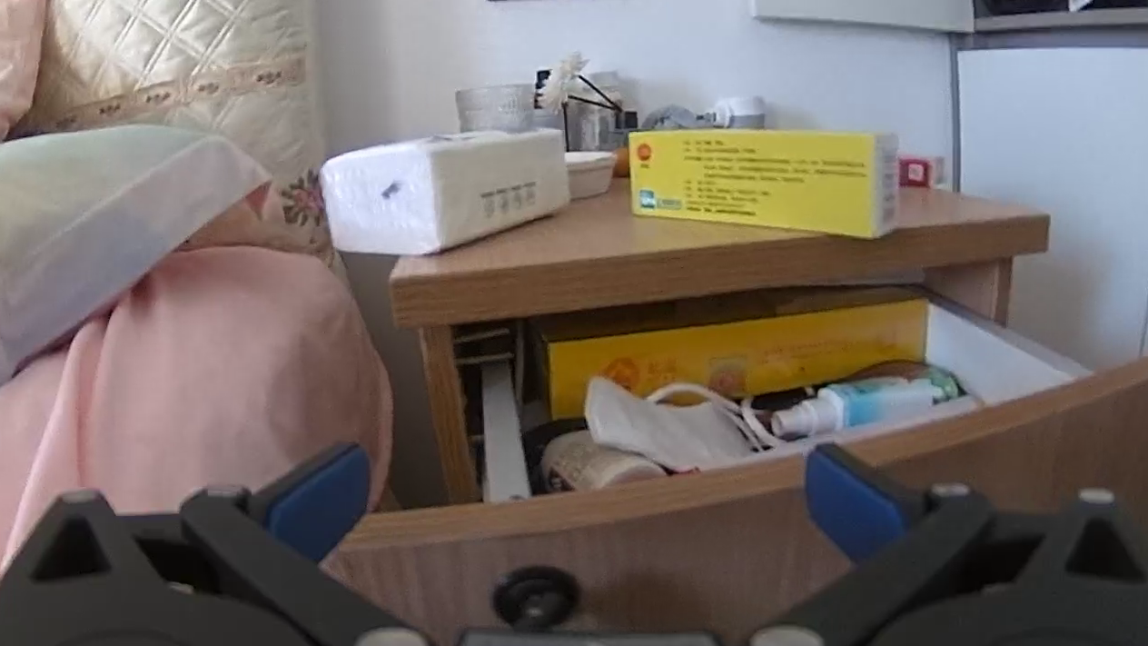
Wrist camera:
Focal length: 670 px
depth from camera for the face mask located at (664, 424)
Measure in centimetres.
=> 35.6 centimetres
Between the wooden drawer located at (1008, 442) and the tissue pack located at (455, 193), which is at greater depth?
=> the tissue pack
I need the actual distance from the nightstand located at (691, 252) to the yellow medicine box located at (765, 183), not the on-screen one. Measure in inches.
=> 2.6 inches
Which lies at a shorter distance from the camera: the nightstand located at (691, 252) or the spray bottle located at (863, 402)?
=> the nightstand
